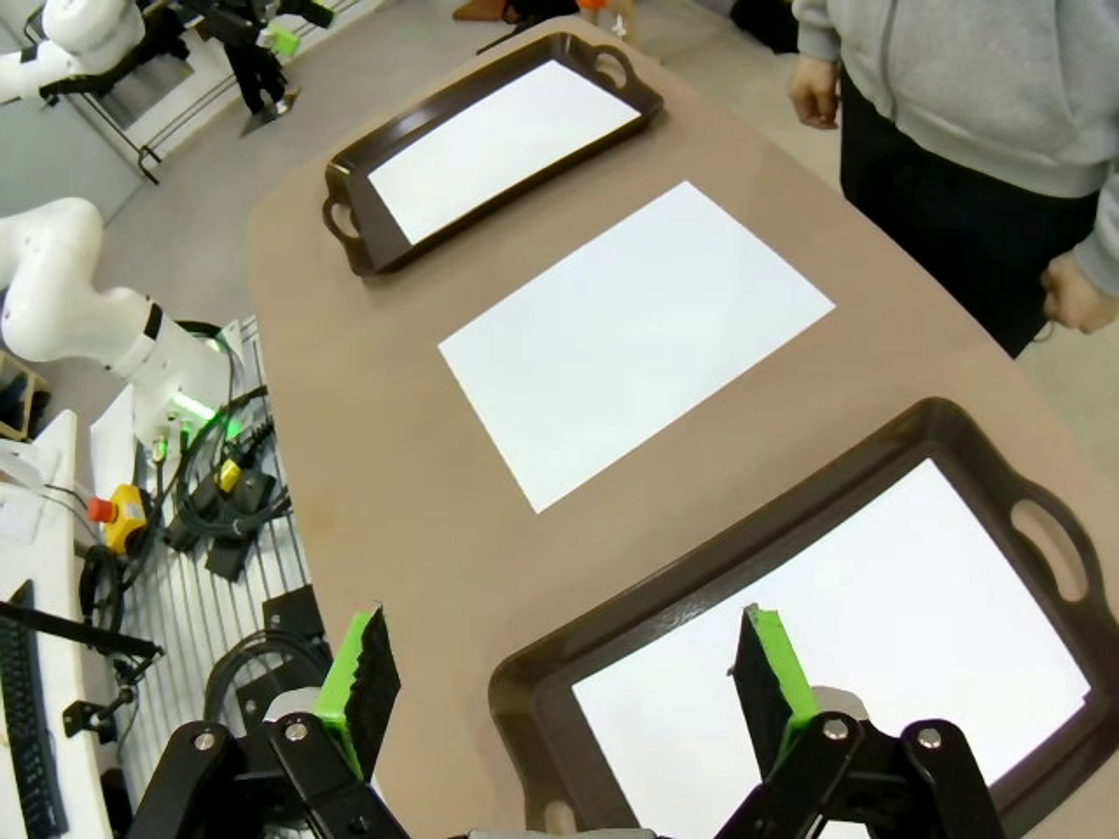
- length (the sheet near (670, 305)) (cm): 29.3
